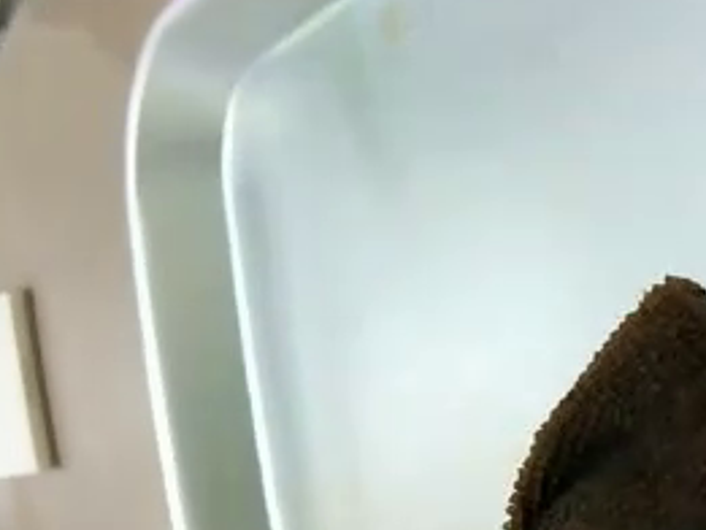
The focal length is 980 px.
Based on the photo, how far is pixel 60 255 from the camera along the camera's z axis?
49.0cm

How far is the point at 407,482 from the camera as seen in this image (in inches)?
8.76

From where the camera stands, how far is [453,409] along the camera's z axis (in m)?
0.203

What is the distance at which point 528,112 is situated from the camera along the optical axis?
0.176m

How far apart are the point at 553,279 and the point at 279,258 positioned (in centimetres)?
10.8

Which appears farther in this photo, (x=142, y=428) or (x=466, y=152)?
(x=142, y=428)

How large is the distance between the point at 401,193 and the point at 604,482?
106 mm

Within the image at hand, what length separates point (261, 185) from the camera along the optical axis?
27.4 cm

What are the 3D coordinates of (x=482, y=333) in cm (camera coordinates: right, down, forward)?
(2.5, 1.4, 19.3)

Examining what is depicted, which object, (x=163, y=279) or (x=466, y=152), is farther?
(x=163, y=279)

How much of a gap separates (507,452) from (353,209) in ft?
0.237

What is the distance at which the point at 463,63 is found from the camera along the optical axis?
0.191 metres

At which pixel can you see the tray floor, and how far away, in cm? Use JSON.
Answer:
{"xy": [361, 242], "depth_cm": 23.0}

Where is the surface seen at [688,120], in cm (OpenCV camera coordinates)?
(5.0, -2.3, 14.4)

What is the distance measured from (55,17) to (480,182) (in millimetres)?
351

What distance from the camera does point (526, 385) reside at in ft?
0.600

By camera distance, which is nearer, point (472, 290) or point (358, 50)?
point (472, 290)

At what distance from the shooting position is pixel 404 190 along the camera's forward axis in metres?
0.212
